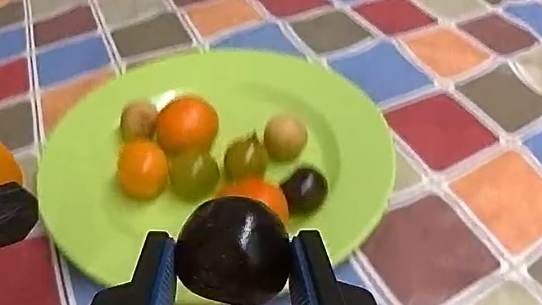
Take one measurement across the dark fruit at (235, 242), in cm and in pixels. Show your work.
Real span: about 2.5 cm
Edges: (222, 303), (245, 198)
Span in the image = sqrt((245 - 222)^2 + (303 - 198)^2) = 107 px
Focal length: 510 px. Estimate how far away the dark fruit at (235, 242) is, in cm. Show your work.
Distance = focal length * real span / span in the image = 510 * 2.5 / 107 = 11.9 cm
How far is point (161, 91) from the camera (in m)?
0.37
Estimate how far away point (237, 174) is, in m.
0.29
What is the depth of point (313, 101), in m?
0.35
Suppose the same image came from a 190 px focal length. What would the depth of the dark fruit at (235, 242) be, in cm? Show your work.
Distance = focal length * real span / span in the image = 190 * 2.5 / 107 = 4.4 cm
